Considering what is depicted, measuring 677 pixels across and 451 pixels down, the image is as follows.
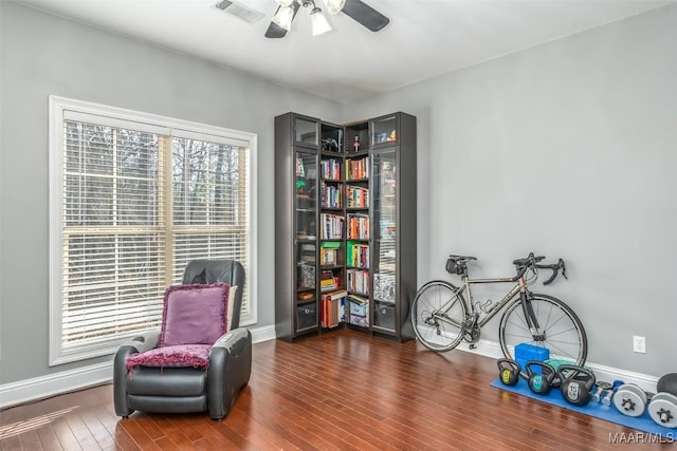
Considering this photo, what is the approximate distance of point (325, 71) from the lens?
4270 mm

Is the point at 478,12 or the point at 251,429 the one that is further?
the point at 478,12

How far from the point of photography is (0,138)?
2.84 m

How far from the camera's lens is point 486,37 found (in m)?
3.51

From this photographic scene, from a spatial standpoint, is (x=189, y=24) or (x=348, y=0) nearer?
(x=348, y=0)

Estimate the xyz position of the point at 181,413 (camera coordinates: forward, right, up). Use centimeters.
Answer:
(267, -109, -130)

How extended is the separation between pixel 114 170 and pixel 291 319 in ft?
7.60

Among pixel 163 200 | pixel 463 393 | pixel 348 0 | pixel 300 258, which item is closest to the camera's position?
pixel 348 0

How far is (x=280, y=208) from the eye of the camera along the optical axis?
452cm

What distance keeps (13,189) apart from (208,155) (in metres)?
1.64

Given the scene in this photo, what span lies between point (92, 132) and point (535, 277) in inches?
163

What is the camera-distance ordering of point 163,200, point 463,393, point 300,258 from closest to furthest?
point 463,393 < point 163,200 < point 300,258

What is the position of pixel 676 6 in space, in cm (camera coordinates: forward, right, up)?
(293, 257, 166)

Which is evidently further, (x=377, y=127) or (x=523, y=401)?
(x=377, y=127)

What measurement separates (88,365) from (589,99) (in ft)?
15.8

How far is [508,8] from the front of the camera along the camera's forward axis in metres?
3.04

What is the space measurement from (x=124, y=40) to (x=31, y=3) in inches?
26.2

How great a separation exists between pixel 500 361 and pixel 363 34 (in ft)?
10.0

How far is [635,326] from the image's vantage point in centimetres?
310

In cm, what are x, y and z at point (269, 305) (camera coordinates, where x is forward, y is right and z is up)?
(455, -82, -95)

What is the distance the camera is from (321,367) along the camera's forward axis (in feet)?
11.8

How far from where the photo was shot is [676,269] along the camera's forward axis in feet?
9.57

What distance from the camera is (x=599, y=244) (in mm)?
3271
